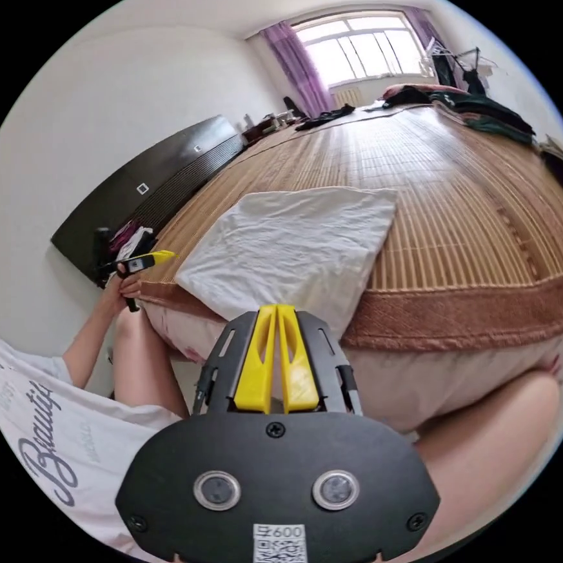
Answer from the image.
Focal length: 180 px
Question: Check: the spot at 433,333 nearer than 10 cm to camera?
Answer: No.

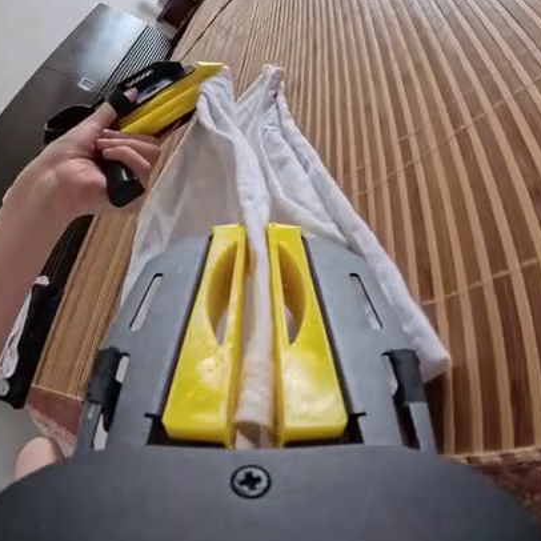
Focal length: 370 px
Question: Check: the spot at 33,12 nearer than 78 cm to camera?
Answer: No.

